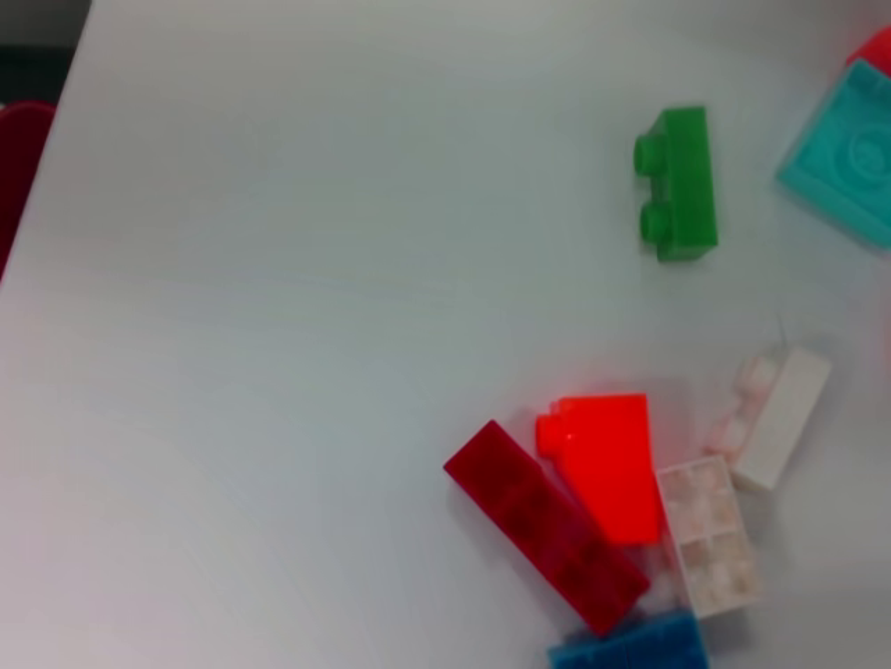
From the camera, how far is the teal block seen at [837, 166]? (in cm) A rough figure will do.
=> 19 centimetres
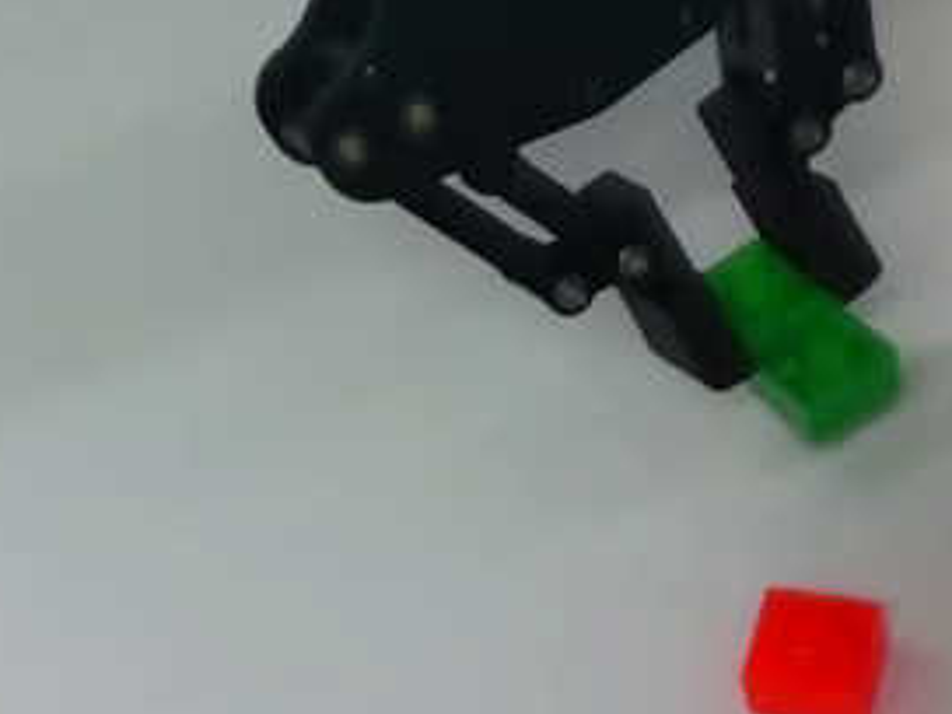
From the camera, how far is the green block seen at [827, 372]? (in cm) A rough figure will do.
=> 31 centimetres
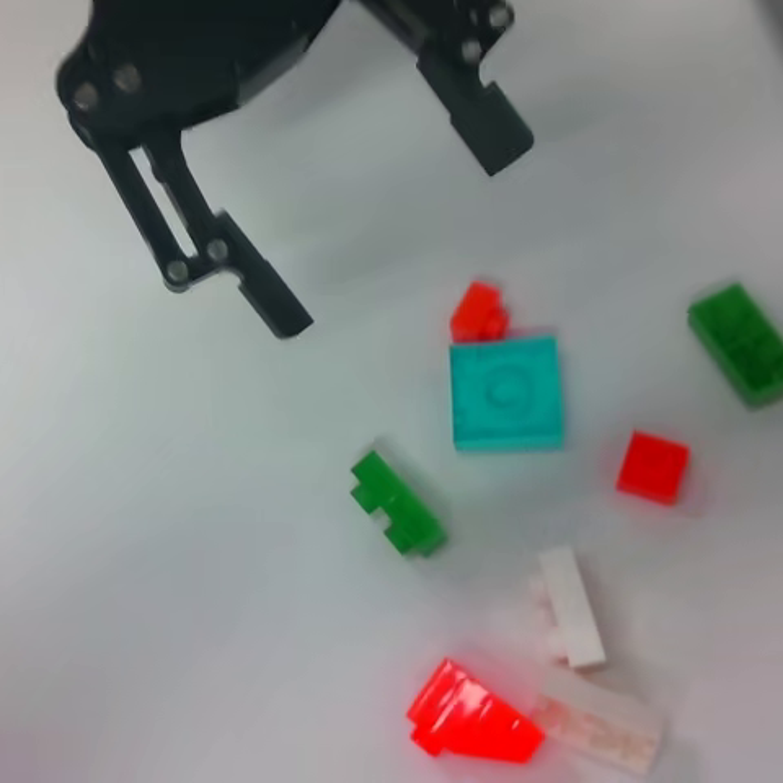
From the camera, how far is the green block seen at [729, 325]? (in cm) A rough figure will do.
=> 28 centimetres
